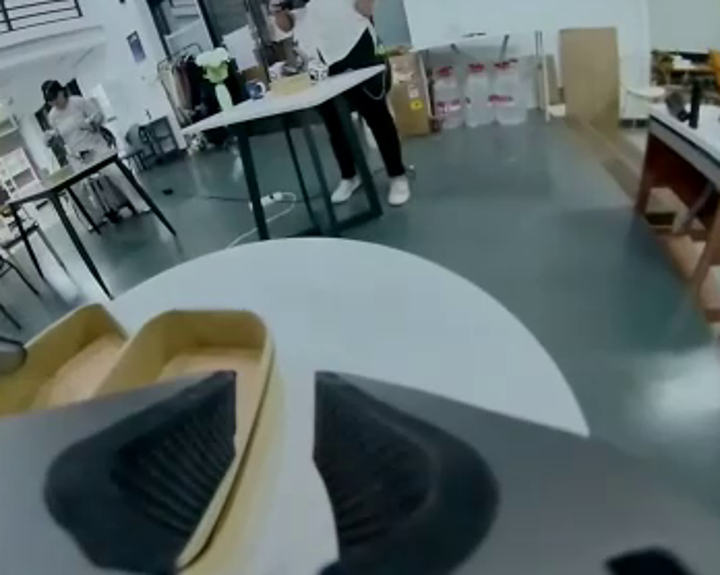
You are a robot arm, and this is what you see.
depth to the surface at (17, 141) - 150.8 in
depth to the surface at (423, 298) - 11.5 in
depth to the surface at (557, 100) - 101.5 in
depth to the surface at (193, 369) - 9.2 in
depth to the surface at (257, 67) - 124.2 in
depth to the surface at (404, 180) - 70.4 in
